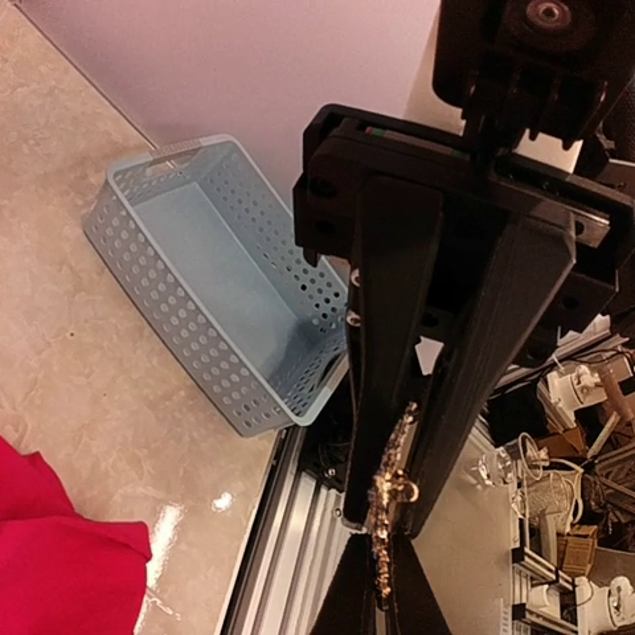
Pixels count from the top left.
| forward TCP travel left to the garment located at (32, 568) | 42mm. |
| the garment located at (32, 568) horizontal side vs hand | Left. |
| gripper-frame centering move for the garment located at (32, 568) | 183mm left / 114mm down. |
